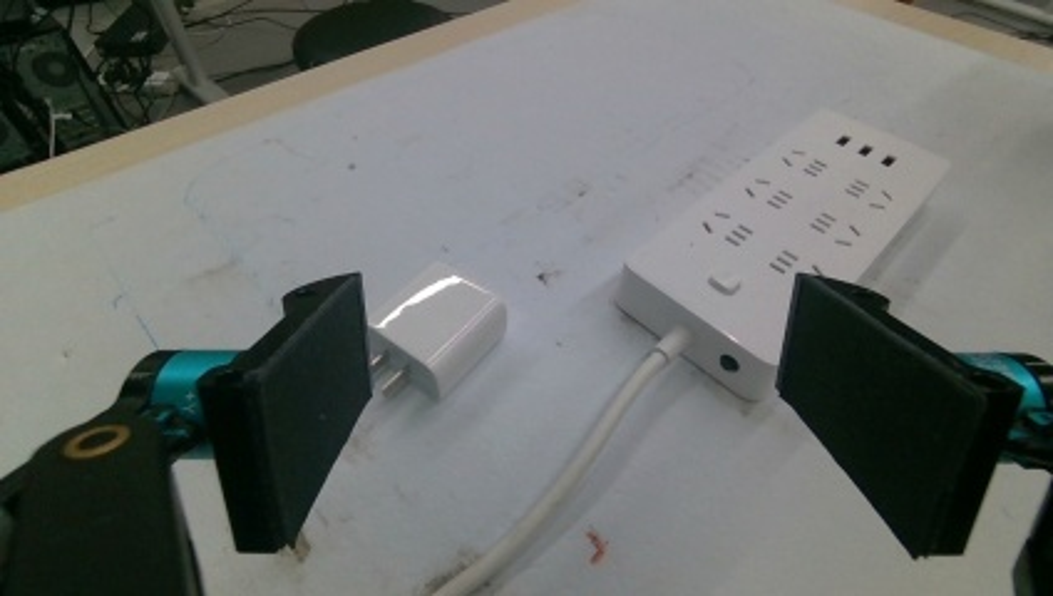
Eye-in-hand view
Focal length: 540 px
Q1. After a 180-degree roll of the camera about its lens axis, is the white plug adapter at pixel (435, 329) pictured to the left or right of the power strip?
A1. right

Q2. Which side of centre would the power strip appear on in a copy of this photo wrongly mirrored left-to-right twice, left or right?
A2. right

